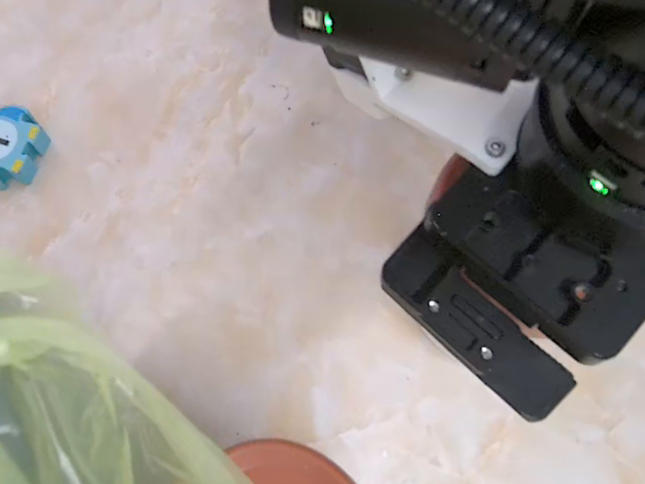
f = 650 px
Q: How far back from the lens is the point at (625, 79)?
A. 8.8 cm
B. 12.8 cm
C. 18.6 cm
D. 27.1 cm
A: B
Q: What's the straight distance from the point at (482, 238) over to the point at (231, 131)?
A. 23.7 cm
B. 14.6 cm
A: A
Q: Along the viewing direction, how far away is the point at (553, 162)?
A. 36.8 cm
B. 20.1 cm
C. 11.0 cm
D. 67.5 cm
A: B
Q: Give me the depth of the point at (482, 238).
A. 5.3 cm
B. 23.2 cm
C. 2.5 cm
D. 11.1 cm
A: B
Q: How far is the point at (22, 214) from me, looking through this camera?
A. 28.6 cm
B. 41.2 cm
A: B
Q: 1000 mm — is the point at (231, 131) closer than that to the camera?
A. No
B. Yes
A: B
